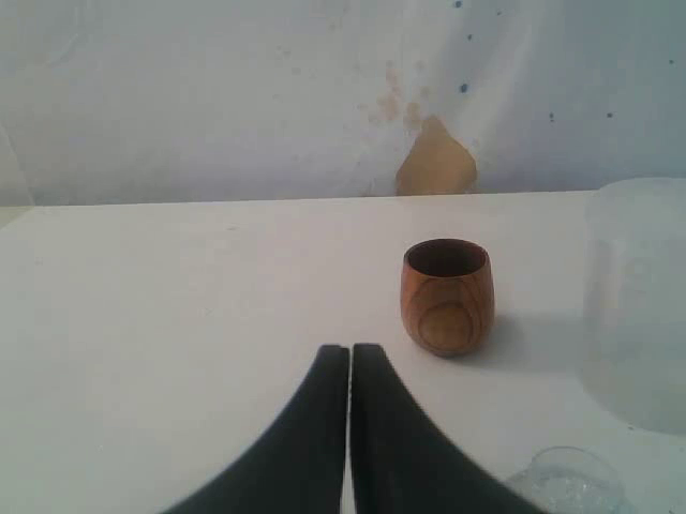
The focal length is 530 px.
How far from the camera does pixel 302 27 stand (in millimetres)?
725

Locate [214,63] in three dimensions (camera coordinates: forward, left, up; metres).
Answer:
(0.758, 0.181, 0.243)

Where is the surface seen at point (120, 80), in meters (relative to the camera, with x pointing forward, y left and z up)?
(0.782, 0.324, 0.224)

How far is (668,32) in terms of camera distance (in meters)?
0.665

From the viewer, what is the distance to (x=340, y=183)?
826mm

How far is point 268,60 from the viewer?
2.458 ft

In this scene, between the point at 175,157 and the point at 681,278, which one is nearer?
the point at 681,278

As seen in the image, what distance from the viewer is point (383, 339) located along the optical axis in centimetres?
45.9

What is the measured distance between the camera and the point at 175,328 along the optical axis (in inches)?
19.72

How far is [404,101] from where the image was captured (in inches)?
29.82

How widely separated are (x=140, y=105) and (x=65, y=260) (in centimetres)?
27.0

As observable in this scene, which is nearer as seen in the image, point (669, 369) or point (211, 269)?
point (669, 369)

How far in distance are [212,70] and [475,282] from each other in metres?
0.540

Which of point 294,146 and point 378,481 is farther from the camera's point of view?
point 294,146

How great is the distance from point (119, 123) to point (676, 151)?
807 millimetres

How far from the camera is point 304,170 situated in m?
0.822

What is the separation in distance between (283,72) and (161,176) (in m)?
0.267

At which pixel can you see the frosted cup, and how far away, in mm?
(638,305), 348 mm

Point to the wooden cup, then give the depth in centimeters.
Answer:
(449, 297), 39.4 centimeters
